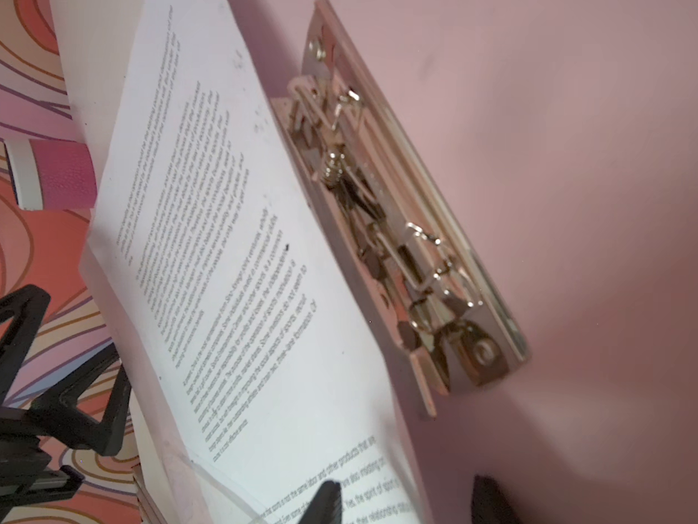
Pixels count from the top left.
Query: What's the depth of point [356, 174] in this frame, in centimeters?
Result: Roughly 10.0 centimeters.
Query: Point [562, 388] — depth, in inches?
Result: Roughly 2.7 inches.
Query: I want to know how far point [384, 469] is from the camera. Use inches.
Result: Roughly 4.3 inches.
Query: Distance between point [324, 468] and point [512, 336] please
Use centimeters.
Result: Roughly 8.7 centimeters.
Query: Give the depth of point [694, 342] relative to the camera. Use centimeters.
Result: Roughly 5.0 centimeters.
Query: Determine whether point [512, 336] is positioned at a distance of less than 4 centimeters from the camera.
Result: No.
